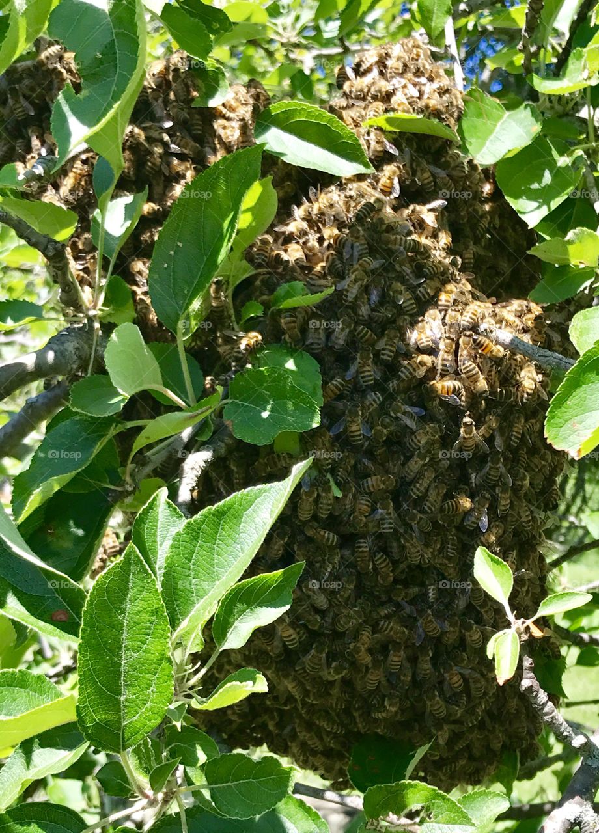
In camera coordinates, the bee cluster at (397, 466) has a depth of 37.2 centimetres.
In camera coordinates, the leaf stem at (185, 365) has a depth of 36.2 centimetres.
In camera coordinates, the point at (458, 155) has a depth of 40.7 centimetres.
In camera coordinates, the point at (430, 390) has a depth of 37.3 centimetres.
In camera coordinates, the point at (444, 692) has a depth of 38.2 centimetres.
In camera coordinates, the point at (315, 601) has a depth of 36.7 centimetres.
